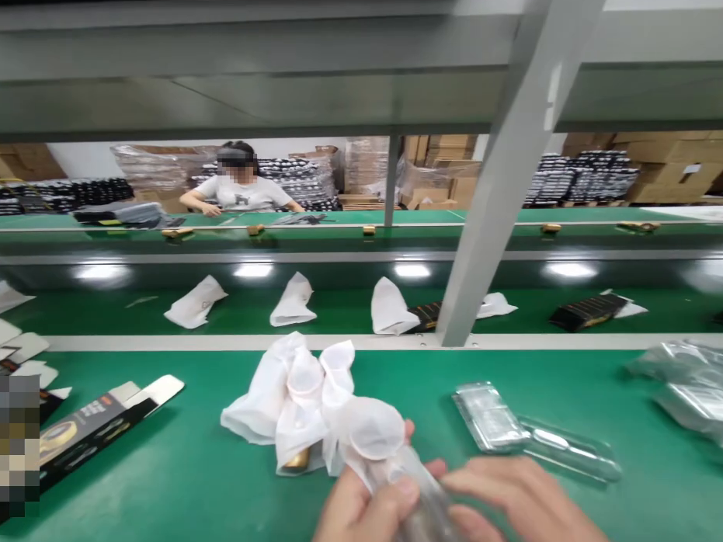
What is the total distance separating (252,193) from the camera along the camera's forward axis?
1352 mm

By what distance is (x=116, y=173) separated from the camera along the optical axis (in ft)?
13.530

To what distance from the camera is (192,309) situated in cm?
45.9

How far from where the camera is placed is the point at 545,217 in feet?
5.165

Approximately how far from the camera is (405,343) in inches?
16.86

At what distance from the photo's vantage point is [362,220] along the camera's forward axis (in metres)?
1.236

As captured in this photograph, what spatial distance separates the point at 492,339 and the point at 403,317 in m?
0.162

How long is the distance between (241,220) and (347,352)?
1218 mm

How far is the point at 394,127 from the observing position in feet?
2.694

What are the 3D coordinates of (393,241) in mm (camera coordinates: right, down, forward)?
(149, -191, 1195)

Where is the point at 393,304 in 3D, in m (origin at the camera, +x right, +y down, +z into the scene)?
(0.059, 0.083, 0.465)

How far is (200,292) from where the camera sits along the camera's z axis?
0.498 m

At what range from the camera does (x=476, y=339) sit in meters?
0.436

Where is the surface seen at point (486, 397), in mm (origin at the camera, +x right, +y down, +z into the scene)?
(143, 194, 299)
